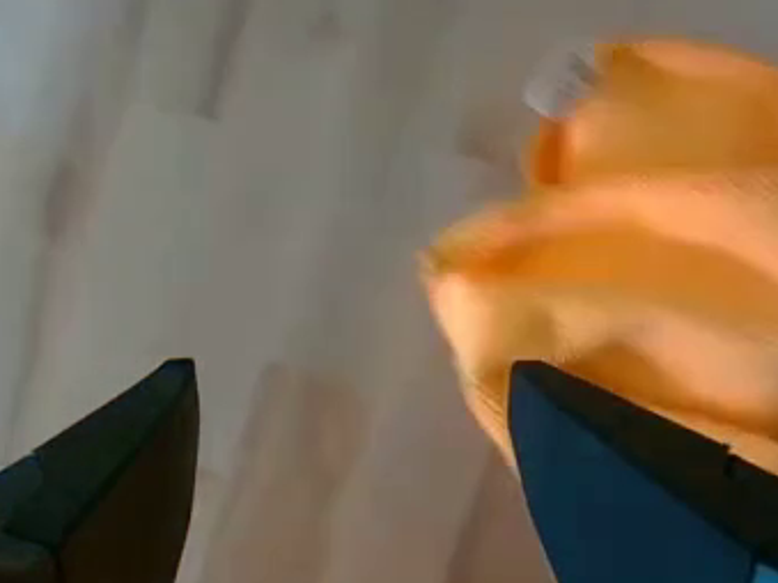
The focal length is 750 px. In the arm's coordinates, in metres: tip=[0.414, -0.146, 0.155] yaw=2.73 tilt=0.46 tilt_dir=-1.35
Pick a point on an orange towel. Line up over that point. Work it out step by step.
Orange towel: at (719, 304)
Going straight down, the gripper lands at: (441, 328)
Offset right in the image ≈ 0.072 m
Offset up in the image ≈ 0.010 m
Image right, in the arm's axes = (cos(yaw), sin(yaw)) = (cos(2.73), sin(2.73)) = (-0.916, 0.400)
Image up, in the arm's axes = (-sin(yaw), cos(yaw)) = (-0.400, -0.916)
Move = offset right · image right + offset up · image up = 0.072 · (-0.916, 0.400) + 0.010 · (-0.400, -0.916) = (-0.070, 0.020) m
New position = tip + move = (0.414, -0.146) + (-0.070, 0.020) = (0.344, -0.126) m
Length of the move = √((-0.070)² + 0.020²) = 0.073 m
Lined up to begin with (within 0.02 m)? 0.073 ≥ 0.02, so no
